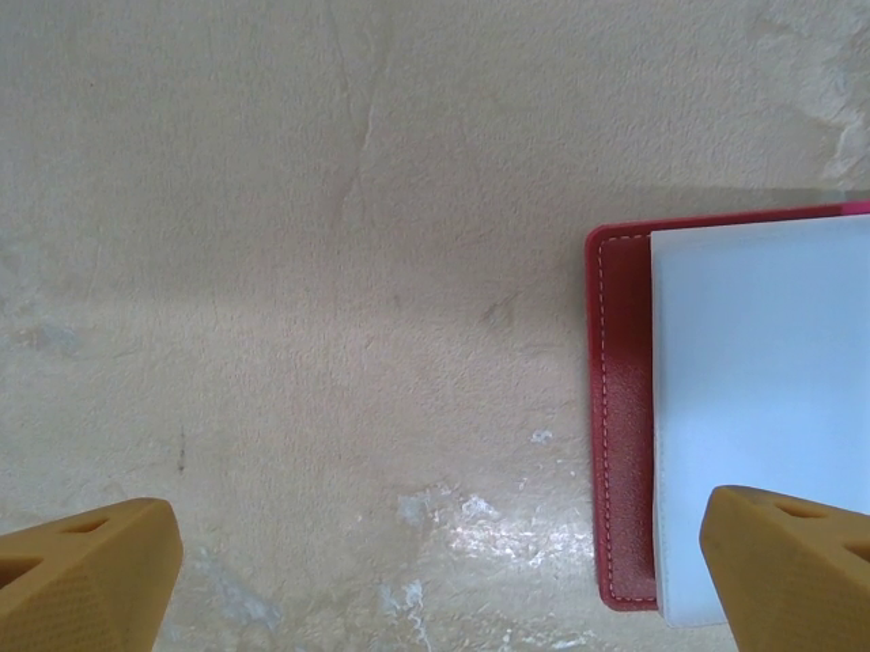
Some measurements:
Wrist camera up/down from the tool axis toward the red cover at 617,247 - up
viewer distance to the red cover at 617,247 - 0.134 m
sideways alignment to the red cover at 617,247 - right: 0.046 m
